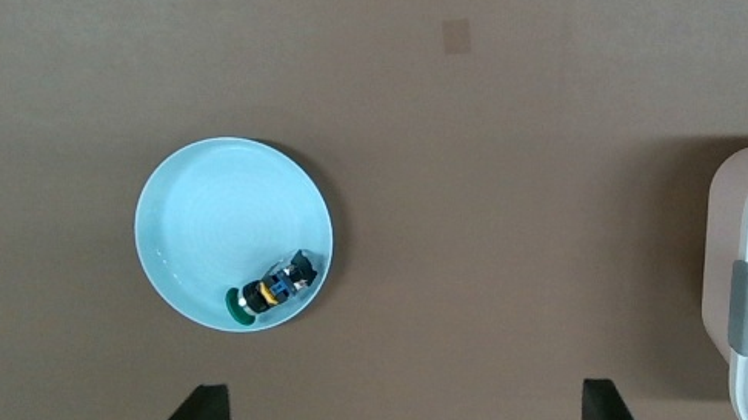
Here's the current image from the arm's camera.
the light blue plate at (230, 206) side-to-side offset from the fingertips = Left: 19.6 centimeters.
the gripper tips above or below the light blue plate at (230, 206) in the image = Below.
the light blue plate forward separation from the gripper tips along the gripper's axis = 39.7 centimeters.
